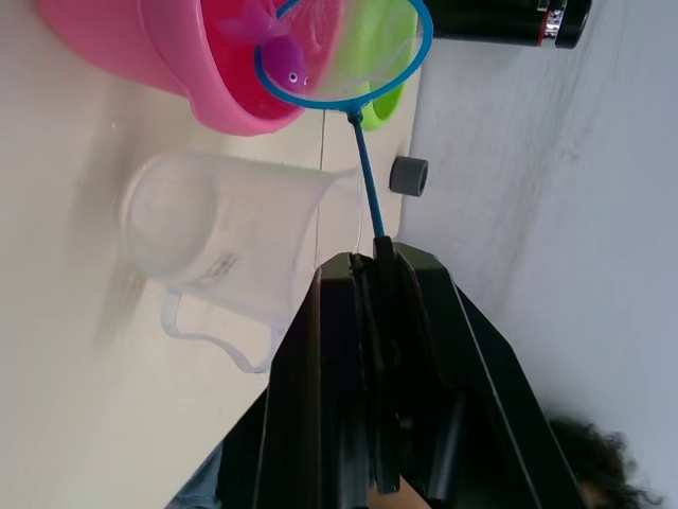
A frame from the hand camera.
**Would you say pixel x=306, y=56 or pixel x=25, y=477 is farther from the camera? Reply in plain English.**
Pixel x=25, y=477 is more distant.

**depth from camera for pixel x=52, y=261
Reply in plain English.**
Roughly 0.196 meters.

**Pixel x=557, y=28 and pixel x=127, y=206: which is further from the camera? Reply in plain English.**
Pixel x=557, y=28 is further.

**From this vantage point, how far off is pixel x=429, y=276? Reply in plain English.**
It's roughly 0.072 meters from the lens.

**What's the distance from my viewpoint to pixel x=569, y=206? Reply in plain English.**
About 0.634 meters.

**Now find how far pixel x=569, y=206 is from pixel x=306, y=56. Reply in plain English.**
About 0.602 meters, straight-line.

